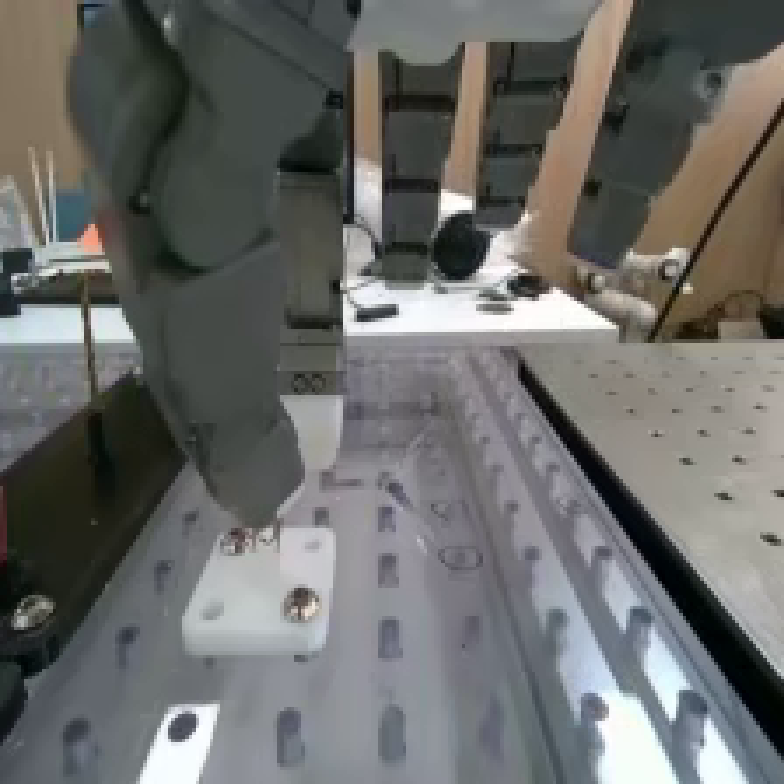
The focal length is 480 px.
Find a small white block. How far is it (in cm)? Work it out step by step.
Pixel: (236, 607)
Opposite edges: (194, 593), (330, 593)
Size in the image = 330 − 194 = 136 px
Physical size ≈ 4.0 cm
Depth = focal length × physical size ÷ size in the image = 480 × 4.0 ÷ 136 = 14.1 cm
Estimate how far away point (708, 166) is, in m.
2.550
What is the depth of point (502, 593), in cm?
15.2
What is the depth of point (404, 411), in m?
0.270
